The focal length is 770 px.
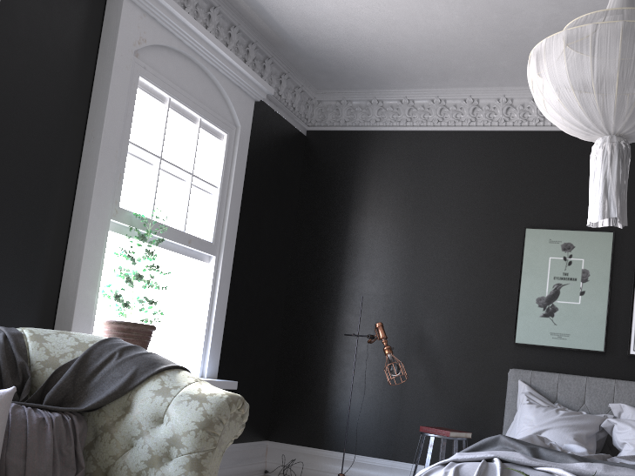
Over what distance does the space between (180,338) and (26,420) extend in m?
3.19

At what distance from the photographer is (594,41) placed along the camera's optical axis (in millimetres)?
3085

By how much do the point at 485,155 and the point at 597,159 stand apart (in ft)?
13.4

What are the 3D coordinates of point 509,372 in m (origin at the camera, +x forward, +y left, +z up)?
(6.71, -1.69, -1.18)

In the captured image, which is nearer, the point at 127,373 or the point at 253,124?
the point at 127,373

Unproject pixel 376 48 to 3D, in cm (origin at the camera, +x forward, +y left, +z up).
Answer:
(682, -52, 165)

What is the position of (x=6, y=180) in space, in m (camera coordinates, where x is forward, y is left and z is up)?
(4.43, 1.74, 0.32)

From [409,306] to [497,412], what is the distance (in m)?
1.28

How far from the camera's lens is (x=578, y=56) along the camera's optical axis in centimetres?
313

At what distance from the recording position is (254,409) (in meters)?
7.32

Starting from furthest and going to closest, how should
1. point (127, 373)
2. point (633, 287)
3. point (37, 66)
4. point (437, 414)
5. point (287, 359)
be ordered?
point (287, 359)
point (437, 414)
point (633, 287)
point (37, 66)
point (127, 373)

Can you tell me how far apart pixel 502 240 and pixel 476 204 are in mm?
437

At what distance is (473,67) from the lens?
6.93 m

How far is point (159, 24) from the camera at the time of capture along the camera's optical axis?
547 cm

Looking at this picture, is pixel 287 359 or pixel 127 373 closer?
pixel 127 373

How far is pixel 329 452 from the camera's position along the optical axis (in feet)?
24.0

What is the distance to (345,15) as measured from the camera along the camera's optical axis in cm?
628

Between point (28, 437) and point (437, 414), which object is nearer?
point (28, 437)

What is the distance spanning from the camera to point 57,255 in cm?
481

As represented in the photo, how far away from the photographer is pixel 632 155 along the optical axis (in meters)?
6.82

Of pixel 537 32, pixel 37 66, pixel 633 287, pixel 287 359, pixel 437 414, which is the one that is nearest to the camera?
pixel 37 66

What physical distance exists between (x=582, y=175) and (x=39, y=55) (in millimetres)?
4654

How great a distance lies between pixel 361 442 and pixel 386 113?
10.6 ft
